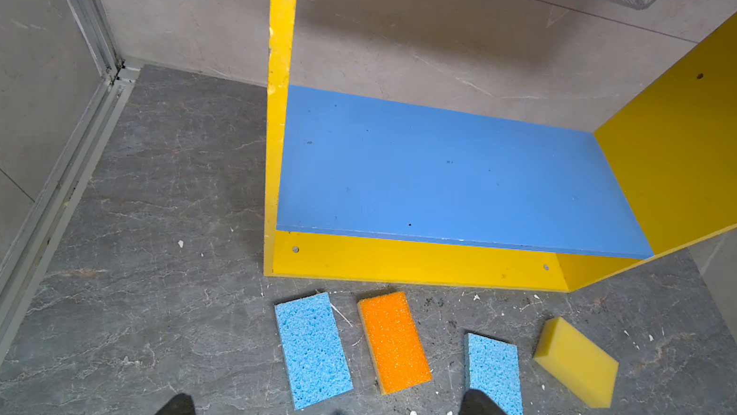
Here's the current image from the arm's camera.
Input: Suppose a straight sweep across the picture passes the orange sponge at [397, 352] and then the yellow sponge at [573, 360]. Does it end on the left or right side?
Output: right
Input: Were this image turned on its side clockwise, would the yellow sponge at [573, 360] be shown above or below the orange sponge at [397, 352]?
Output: below
